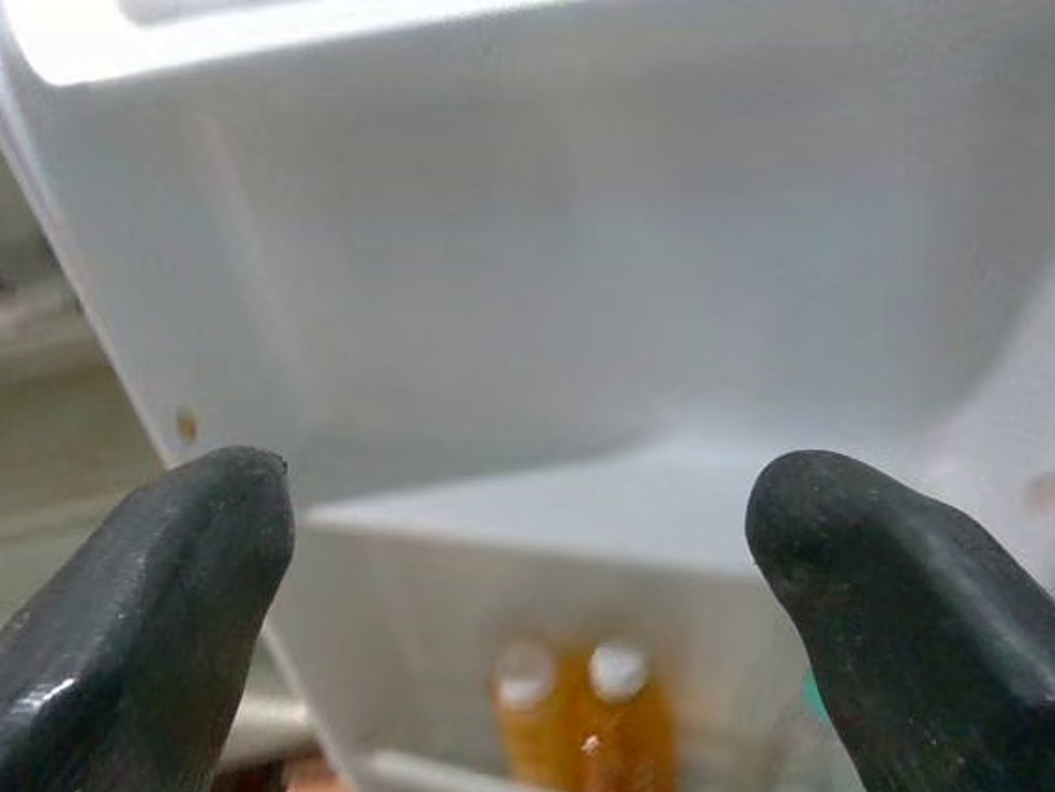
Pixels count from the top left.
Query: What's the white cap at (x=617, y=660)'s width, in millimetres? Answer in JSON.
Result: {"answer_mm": 37}
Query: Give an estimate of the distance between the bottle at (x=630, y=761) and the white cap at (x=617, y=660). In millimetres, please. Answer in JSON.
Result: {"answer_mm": 81}
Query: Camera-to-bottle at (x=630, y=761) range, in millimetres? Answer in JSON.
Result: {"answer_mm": 493}
